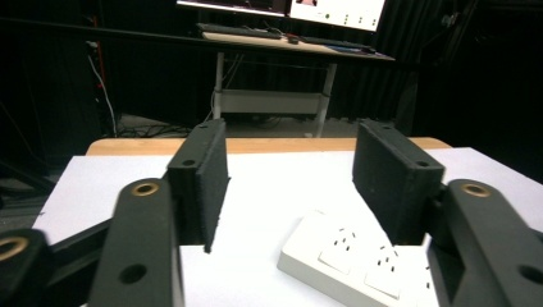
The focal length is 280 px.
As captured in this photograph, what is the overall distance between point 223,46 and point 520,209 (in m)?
1.053

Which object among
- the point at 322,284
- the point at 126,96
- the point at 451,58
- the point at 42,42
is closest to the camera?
the point at 322,284

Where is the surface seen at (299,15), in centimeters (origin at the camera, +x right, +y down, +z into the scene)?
(16.1, -80.9, 162.3)

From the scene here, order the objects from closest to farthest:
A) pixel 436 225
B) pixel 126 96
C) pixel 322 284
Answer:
pixel 436 225 < pixel 322 284 < pixel 126 96

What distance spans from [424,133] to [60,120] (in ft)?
5.780

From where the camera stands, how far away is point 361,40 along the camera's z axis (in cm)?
194.7

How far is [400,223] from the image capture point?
8.5 cm

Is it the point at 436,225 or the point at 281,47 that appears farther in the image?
the point at 281,47

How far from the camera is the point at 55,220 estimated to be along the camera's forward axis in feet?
0.957

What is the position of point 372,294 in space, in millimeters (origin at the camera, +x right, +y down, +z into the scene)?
(87, 122, 240)

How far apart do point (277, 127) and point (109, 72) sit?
1255 mm

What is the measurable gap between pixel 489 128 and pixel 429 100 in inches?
11.61

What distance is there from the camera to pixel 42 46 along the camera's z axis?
1.146 meters

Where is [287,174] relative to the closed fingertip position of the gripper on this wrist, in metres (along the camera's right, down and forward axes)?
(0.015, 0.031, 0.333)

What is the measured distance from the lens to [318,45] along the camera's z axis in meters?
1.462

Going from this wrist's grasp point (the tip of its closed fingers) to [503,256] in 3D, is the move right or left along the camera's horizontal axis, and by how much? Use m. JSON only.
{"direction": "right", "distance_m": 0.035}

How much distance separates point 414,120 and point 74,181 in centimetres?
151.8

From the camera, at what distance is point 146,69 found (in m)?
1.875

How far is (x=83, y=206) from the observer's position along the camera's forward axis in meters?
0.316

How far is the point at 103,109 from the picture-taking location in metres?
1.703

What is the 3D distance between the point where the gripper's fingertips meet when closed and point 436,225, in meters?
0.053

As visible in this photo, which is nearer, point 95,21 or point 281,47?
point 281,47

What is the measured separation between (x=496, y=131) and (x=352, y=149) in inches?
35.69

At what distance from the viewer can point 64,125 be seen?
1306 mm

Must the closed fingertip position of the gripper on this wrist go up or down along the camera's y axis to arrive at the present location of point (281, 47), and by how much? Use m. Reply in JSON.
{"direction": "up", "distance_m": 0.461}

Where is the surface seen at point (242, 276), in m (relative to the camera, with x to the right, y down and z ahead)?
(-0.027, 0.116, 0.262)

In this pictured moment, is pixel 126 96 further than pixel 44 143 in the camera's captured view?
Yes
